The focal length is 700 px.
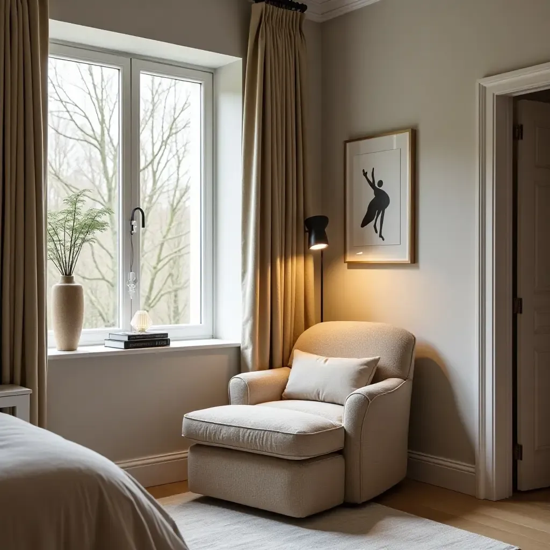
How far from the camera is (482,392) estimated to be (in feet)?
11.8

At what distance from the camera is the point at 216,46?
405 centimetres

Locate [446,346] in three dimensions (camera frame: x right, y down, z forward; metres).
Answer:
(0.93, 0.39, 3.80)

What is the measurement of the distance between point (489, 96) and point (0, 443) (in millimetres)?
2865

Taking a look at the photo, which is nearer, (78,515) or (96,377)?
(78,515)

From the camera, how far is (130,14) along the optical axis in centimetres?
372

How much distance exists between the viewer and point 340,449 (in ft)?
10.9

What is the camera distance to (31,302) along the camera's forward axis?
10.7 feet

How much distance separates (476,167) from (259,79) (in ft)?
4.45

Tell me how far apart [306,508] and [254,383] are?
2.68 ft

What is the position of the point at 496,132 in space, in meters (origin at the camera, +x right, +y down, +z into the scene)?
(1.11, -0.72, 3.54)

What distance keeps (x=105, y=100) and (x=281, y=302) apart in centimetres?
155

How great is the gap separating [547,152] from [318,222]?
1298 millimetres

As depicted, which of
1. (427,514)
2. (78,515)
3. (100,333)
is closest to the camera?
(78,515)

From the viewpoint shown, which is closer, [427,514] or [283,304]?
[427,514]

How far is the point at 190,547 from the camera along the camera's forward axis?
289 centimetres

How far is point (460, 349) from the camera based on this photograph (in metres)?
3.73

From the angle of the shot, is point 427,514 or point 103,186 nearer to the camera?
point 427,514

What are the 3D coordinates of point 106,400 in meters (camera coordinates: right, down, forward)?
(-0.88, 0.66, 3.68)

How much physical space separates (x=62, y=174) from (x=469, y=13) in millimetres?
2348

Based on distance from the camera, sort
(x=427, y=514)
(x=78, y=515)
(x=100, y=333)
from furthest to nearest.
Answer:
(x=100, y=333) > (x=427, y=514) > (x=78, y=515)

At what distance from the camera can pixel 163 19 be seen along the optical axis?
3.84 meters

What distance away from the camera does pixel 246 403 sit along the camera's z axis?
12.2 ft
